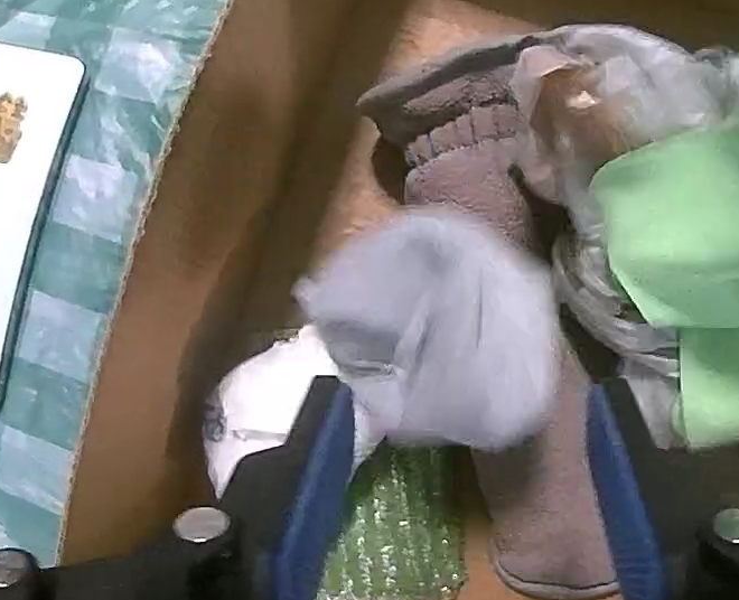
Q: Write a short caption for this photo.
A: Gripper over a box of assorted items
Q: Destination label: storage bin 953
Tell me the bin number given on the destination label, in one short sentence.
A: The destination is storage bin 953.
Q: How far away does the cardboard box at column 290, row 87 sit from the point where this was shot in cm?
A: 23.2 cm
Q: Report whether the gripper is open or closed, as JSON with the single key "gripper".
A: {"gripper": "open"}
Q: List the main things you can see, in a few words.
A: Cardboard box, brown glove-like item, grey and white crumpled items, green sheets, clear plastic, checked tablecloth
